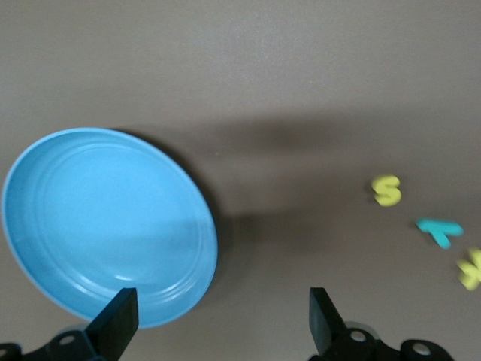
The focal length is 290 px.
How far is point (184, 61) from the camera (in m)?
0.23
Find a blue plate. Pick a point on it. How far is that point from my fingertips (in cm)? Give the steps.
Where the fingertips would meet: at (224, 294), depth ~ 16.4 cm
Blue plate: at (97, 226), depth ~ 27.6 cm
Ahead = object depth - fingertip depth = 27.6 - 16.4 = 11.2 cm
Right of the fingertips ~ -12.8 cm
Down from the fingertips ~ -2.2 cm
Total distance = sqrt(ahead**2 + right**2 + down**2) = sqrt(11.2**2 + (-12.8)**2 + (-2.2)**2) = 17.1 cm
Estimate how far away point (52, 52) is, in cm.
23.7
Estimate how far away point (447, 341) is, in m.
0.29
